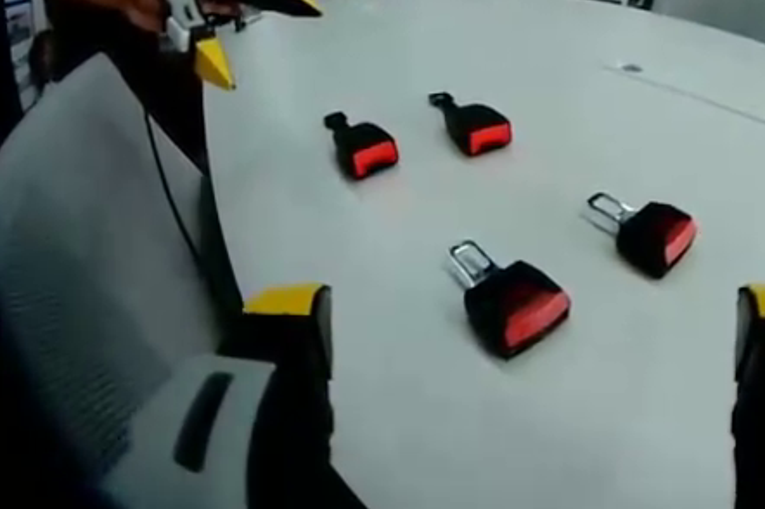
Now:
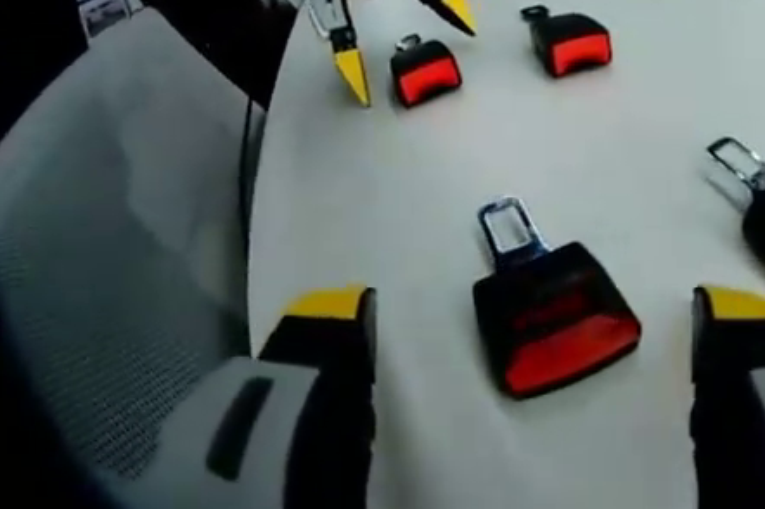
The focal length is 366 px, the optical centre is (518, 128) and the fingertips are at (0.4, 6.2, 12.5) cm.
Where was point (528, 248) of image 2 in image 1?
[490, 267]
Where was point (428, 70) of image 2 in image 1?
[373, 149]
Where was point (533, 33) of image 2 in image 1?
[448, 120]
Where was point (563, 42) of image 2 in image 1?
[476, 130]
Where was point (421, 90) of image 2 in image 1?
[368, 166]
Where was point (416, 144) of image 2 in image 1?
[370, 208]
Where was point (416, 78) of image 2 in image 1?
[364, 156]
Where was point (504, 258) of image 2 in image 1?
[479, 274]
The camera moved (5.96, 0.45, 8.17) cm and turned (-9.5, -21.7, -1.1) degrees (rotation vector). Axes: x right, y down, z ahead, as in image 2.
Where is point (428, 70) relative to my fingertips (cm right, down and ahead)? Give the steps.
Same point in image 1: (373, 149)
Lens distortion: too large to triangulate
Depth ≈ 26.1 cm
Right of the camera ≈ -6.6 cm
Down from the camera ≈ -4.3 cm
From the fingertips = (right, down, depth) - fingertips = (-6.6, -4.3, 26.1) - (0.4, 6.2, 12.5) = (-7.0, -10.5, 13.6) cm
Between the fingers? no
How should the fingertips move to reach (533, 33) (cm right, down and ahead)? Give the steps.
Same point in image 1: (448, 120)
Lens distortion: small
Without the rotation = (448, 120) rotated by (9.5, 21.7, 1.1) degrees = (589, 58)
Parallax in x = 589 - 533 = 56 px
Pixels from centre = 589 - 518 = 71 px
Depth = (focal length × move right - pixels from centre × move ahead) / parallax = (366 × 5.96 - 71 × 8.17) / 56 = (2181.36 - 580.07) / 56 = 1601.29 / 56 = 28.6 cm
Right of the camera ≈ 1.2 cm
Down from the camera ≈ -7.6 cm
From the fingertips = (right, down, depth) - fingertips = (1.2, -7.6, 28.6) - (0.4, 6.2, 12.5) = (0.8, -13.8, 16.1) cm
Between the fingers? no
